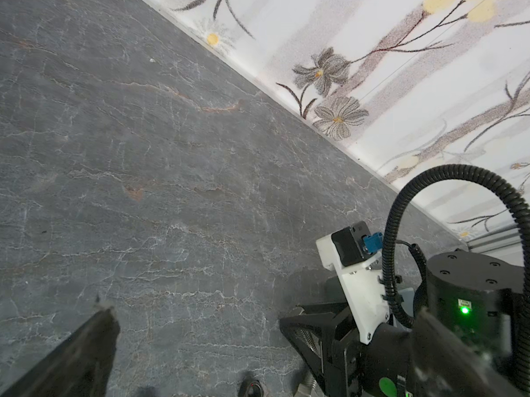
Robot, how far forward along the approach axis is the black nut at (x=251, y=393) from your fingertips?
93 millimeters
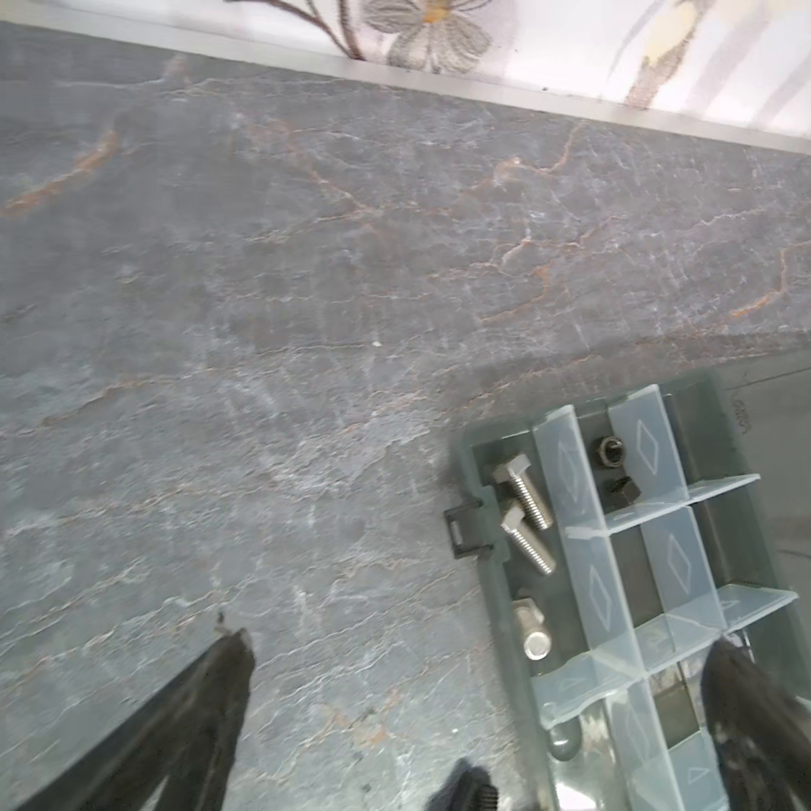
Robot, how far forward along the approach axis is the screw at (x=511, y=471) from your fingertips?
167 millimeters
